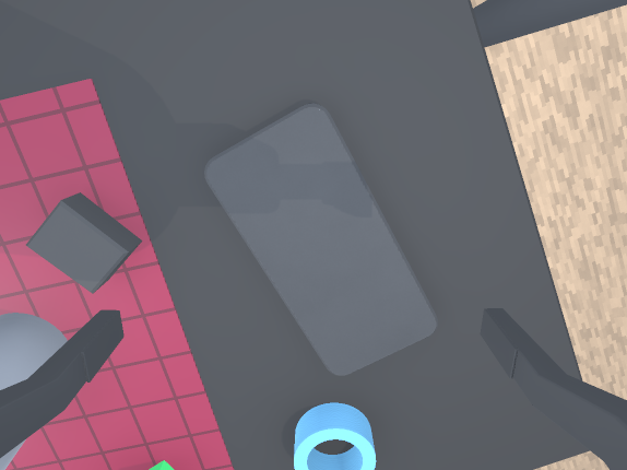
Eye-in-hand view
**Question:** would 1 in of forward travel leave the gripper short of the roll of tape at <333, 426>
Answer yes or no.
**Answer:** Yes

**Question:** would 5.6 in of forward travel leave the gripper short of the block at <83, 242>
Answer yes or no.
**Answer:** No

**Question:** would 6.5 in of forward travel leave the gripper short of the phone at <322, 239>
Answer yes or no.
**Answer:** No

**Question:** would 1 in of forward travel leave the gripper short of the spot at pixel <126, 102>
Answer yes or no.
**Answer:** Yes

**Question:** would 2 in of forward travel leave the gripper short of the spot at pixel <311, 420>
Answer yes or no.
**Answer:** Yes

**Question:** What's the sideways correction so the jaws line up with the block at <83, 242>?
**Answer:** Left: 10.5 cm

